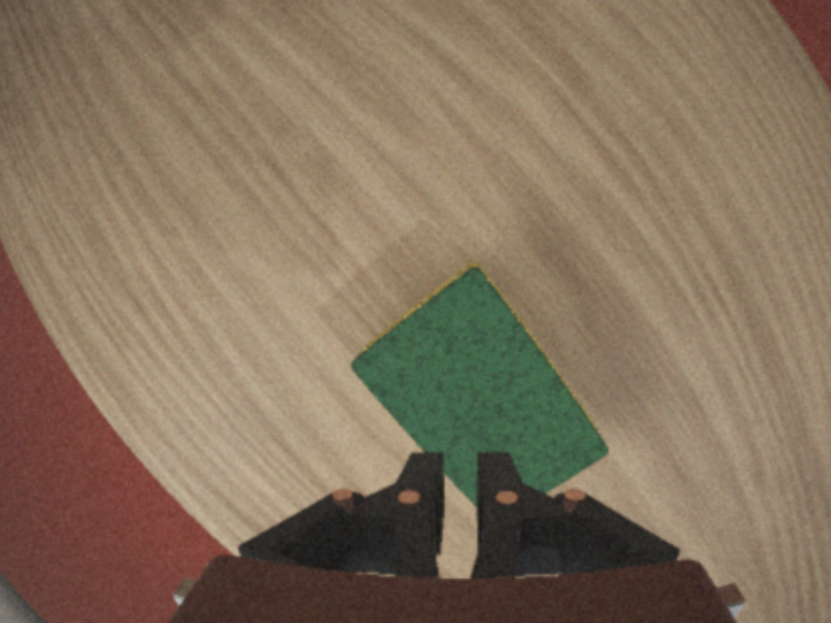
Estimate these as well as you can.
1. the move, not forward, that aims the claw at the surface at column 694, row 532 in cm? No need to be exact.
Right: 16 centimeters; down: 12 centimeters.
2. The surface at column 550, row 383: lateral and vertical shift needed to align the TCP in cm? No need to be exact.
Right: 4 centimeters; up: 1 centimeter.
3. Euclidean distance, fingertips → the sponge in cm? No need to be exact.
6 centimeters.
